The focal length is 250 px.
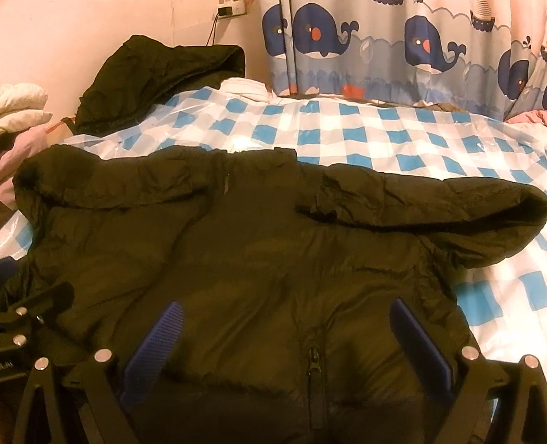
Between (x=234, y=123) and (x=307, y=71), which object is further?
(x=307, y=71)

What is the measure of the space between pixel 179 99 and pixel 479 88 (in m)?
1.077

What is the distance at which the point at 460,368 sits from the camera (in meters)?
0.054

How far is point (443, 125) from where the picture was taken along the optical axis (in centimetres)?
52.6

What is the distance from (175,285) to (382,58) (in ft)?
3.189

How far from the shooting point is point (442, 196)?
215 mm

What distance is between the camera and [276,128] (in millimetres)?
593

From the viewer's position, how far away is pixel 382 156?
0.477 metres

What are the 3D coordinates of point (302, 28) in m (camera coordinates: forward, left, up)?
(0.713, -0.091, 0.697)

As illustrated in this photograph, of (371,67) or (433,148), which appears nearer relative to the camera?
(433,148)

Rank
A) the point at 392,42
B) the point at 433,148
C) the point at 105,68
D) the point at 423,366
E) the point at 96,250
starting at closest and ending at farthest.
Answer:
the point at 423,366 < the point at 96,250 < the point at 433,148 < the point at 105,68 < the point at 392,42

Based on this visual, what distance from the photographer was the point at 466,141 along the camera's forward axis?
18.91 inches

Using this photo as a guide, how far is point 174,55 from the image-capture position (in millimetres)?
688

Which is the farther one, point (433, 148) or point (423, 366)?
point (433, 148)

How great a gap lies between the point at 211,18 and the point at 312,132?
859mm

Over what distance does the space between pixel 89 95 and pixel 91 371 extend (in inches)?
31.91

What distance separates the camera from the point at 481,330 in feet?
0.574

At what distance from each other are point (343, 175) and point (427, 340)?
21.6cm

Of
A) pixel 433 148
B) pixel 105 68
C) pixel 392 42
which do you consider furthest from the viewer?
pixel 392 42

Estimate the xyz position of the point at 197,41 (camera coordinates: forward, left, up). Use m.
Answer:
(0.929, 0.366, 0.849)

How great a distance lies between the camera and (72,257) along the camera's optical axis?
0.228 metres

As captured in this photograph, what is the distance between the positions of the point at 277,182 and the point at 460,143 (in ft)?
1.694

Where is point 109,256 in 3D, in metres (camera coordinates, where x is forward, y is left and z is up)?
(0.230, 0.177, -0.035)
